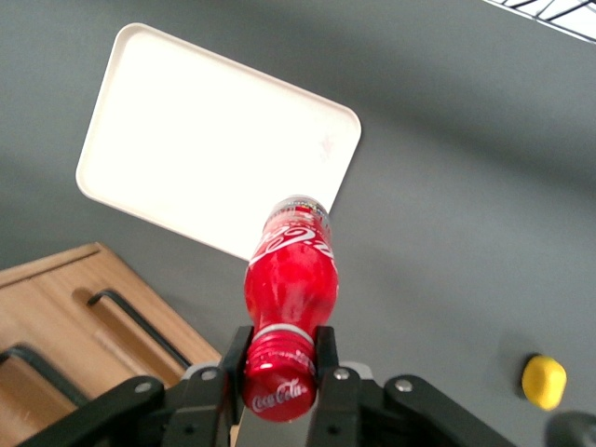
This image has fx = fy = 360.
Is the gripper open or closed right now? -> Closed around an object
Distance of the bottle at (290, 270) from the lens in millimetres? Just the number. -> 167
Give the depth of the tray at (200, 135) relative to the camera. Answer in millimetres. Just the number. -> 538
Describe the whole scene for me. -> A black gripper is holding a Coca-Cola bottle by its cap end over a grey surface, with a pale, shallow rectangular tray beyond it. A wooden piece with dark handles is at the lower left, and a small yellow object is at the lower right. Part of a dark wire grid shows in the top right corner.
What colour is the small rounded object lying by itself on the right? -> The small rounded object is yellow.
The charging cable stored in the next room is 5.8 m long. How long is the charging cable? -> 5.8 m
